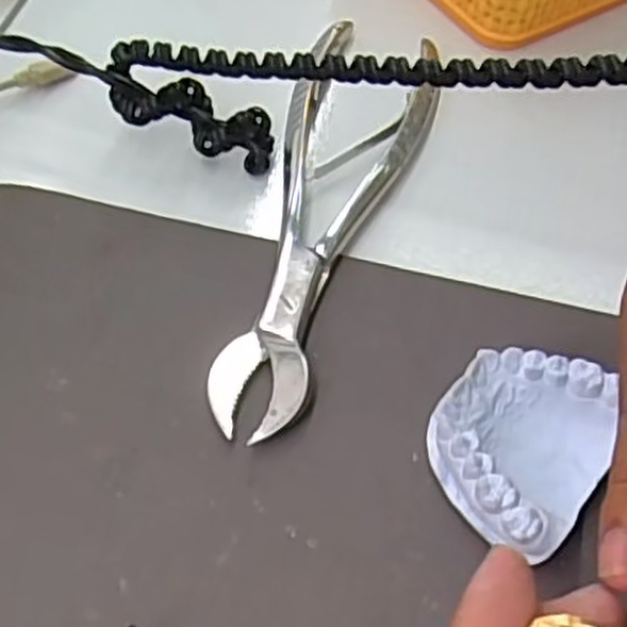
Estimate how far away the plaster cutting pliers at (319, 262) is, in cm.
30.4
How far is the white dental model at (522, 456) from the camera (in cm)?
25.3
